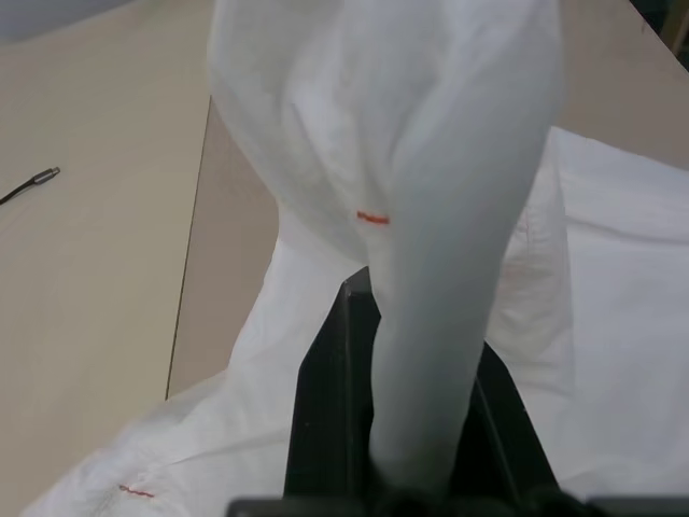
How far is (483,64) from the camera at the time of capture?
0.067m

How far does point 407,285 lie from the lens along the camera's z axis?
7.0cm

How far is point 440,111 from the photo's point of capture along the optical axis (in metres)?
0.072

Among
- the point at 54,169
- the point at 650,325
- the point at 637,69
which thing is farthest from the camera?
the point at 54,169

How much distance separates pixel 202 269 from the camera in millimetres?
289

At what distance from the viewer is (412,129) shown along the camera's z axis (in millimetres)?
77

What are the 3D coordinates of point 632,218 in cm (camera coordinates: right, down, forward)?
(16.0, -2.3, 22.8)

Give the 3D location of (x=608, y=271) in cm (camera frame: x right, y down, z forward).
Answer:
(14.1, 0.6, 22.0)

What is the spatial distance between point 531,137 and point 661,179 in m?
0.221

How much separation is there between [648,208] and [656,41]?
146mm

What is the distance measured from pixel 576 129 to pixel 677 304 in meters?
0.126

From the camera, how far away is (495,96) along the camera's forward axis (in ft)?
0.219

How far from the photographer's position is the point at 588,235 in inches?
9.12

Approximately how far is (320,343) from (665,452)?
185mm

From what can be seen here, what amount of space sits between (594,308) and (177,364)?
0.237 meters

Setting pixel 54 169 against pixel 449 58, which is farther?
pixel 54 169

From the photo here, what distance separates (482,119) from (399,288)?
0.099 ft

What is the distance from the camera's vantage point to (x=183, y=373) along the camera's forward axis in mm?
254

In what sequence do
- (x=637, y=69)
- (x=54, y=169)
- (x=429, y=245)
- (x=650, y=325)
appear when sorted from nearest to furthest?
(x=429, y=245), (x=650, y=325), (x=637, y=69), (x=54, y=169)

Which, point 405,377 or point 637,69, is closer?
point 405,377

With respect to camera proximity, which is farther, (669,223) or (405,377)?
(669,223)

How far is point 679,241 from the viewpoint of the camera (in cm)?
21.6

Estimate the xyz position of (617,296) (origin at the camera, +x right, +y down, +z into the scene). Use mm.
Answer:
(141, 19, 213)
